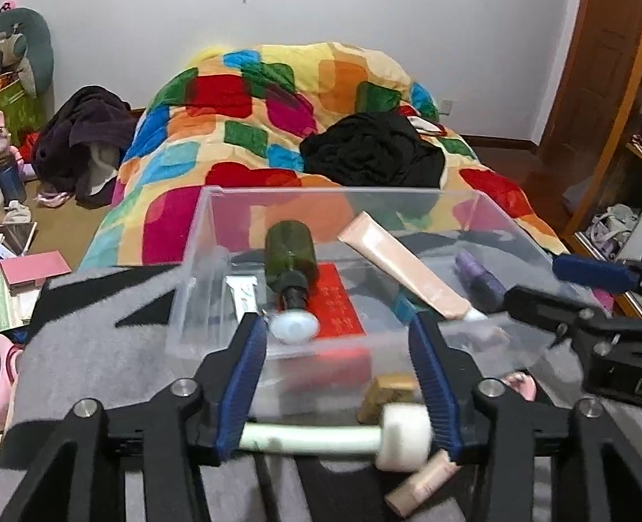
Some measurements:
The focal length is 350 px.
1. Of the spot at pixel <525, 37> and the spot at pixel <281, 69>, which is a longer way from the camera?
the spot at pixel <525, 37>
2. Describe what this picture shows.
Black and blue gripper fingers reach toward a clear plastic bin holding tubes and a dark green bottle, with a white-headed mallet nearby and a multicoloured patchwork blanket behind.
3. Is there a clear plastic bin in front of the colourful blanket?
Yes, there is.
4. ok so the spot at pixel <329, 96> and the spot at pixel <156, 34>, which one is further away from the camera in this shot
the spot at pixel <156, 34>
5. Which one is less deep in the scene, the spot at pixel <185, 440> or the point at <316, 437>?
the spot at pixel <185, 440>
6. Distance from the spot at pixel <281, 69> to the point at <316, 437>? A rough figure will do.
0.80 metres
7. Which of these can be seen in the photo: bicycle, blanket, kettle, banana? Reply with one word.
Blanket
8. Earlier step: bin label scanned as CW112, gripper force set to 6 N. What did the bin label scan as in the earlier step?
CW112
